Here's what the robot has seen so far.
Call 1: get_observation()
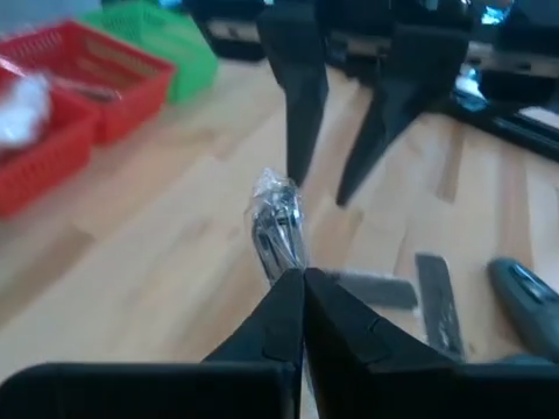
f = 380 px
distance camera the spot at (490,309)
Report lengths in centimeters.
I'd estimate 33.6 cm.

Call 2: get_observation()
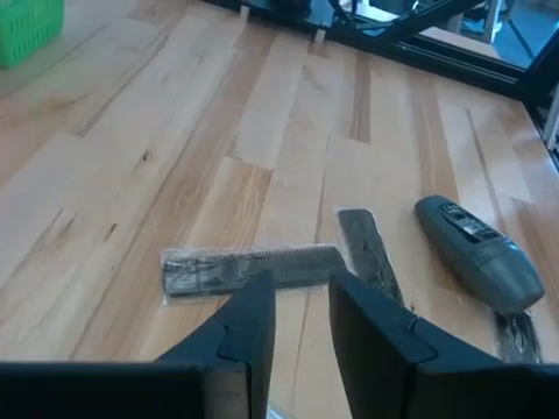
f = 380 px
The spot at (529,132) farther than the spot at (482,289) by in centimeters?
The spot at (529,132) sits 22.4 cm further back.

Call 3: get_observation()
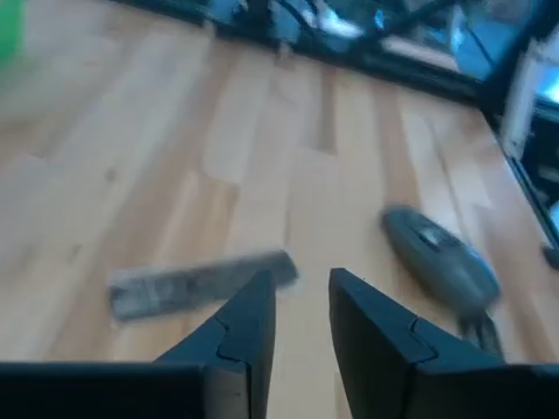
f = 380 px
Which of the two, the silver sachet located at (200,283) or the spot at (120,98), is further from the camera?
The spot at (120,98) is more distant.

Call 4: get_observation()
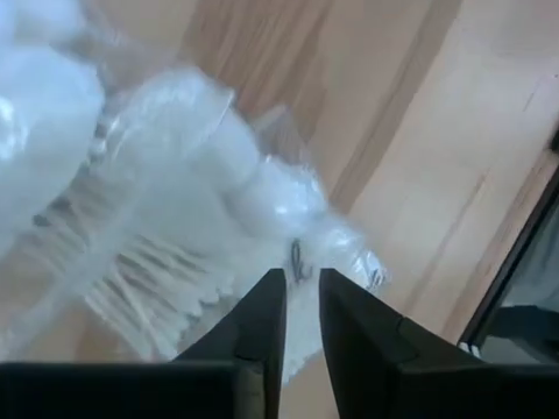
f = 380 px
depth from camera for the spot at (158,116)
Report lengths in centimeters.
Approximately 11.7 cm.

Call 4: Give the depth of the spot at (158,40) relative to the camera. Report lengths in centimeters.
Approximately 13.0 cm.

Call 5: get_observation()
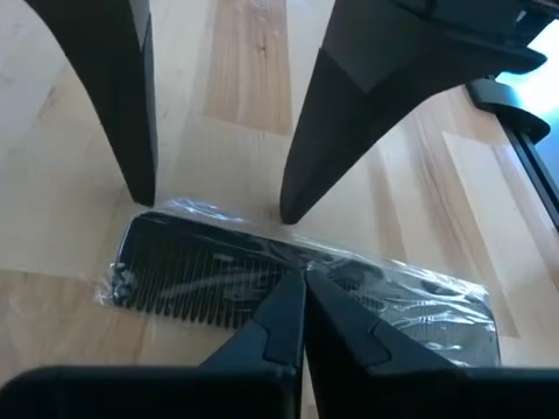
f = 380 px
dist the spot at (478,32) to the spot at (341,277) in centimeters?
They're about 9.3 cm apart.

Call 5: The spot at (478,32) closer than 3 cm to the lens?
no

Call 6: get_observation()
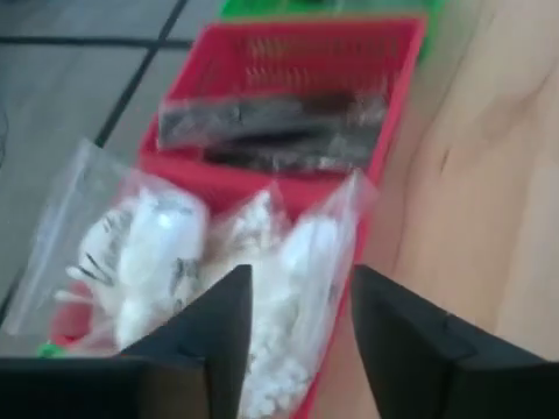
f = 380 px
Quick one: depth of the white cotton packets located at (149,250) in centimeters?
Around 16.7 cm.

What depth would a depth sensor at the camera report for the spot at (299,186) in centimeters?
Around 18.1 cm.

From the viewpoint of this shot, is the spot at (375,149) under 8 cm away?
no

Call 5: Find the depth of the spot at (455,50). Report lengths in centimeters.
7.7 cm from the camera.

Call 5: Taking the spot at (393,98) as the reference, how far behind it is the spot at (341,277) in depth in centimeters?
Approximately 5.7 cm.

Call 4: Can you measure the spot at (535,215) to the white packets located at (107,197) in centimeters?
It's about 25.0 cm.

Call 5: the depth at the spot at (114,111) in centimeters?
Approximately 10.4 cm.

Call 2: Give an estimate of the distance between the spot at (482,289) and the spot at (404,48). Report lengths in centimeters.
Roughly 38.6 cm in a straight line.

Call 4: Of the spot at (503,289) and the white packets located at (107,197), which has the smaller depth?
The white packets located at (107,197), I think.

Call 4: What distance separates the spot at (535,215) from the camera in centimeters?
Depth: 24.2 cm.

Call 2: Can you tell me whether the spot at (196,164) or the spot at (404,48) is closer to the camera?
The spot at (196,164) is in front.

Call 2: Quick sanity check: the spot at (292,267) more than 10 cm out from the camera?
yes

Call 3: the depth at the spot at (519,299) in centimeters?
That's 32.0 cm.

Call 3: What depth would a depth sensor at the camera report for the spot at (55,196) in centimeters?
Roughly 27.1 cm from the viewpoint.

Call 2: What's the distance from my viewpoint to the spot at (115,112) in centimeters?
Its depth is about 32.8 cm.

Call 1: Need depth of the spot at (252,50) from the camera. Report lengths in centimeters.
About 21.7 cm.

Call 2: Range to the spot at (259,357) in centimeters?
I'd say 6.2 cm.

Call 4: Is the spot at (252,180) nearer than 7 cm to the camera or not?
no

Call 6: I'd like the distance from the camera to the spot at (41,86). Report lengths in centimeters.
Roughly 236.8 cm from the viewpoint.

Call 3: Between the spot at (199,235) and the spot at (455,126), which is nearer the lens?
The spot at (199,235) is nearer.

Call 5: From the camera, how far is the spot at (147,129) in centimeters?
11.0 cm.

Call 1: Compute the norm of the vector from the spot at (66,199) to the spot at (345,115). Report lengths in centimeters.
Looks like 36.0 cm.

